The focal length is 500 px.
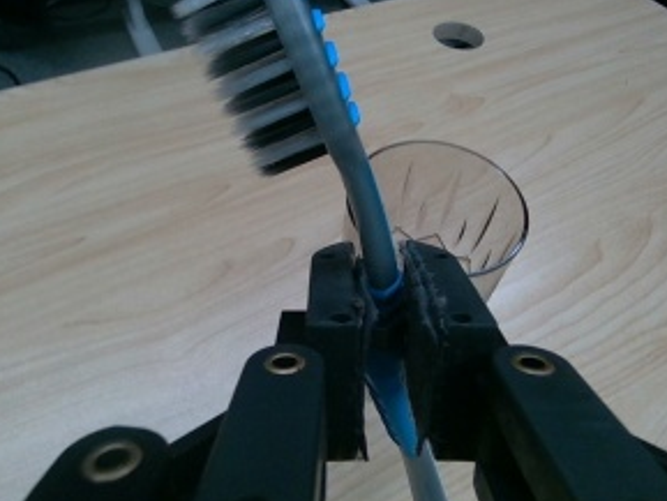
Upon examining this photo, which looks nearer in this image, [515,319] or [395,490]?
[395,490]

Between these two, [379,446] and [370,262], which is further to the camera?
[379,446]

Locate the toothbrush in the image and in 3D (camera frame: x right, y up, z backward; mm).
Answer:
(338, 128), at (1, 20, -83)

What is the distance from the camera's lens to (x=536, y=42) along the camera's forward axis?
1.609 feet

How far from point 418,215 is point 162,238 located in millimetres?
162

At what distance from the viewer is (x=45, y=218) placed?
1.048 ft

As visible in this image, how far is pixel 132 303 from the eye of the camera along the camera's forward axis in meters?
0.287

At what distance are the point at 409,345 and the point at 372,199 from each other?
0.093ft

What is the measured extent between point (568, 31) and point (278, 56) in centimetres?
52.8

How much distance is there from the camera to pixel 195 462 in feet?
0.210

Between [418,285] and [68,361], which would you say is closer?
[418,285]

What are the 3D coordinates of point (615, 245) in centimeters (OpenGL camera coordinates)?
(19.1, 0.3, -34.0)

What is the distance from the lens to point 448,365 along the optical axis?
78mm

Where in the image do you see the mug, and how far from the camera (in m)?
(453,211), 0.257 m

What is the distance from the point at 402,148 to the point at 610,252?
19.2 cm

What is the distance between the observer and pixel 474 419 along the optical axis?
0.263ft

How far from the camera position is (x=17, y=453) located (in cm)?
23.4

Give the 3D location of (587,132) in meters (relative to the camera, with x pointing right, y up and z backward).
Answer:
(0.209, 0.097, -0.412)

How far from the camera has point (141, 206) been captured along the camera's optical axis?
331mm
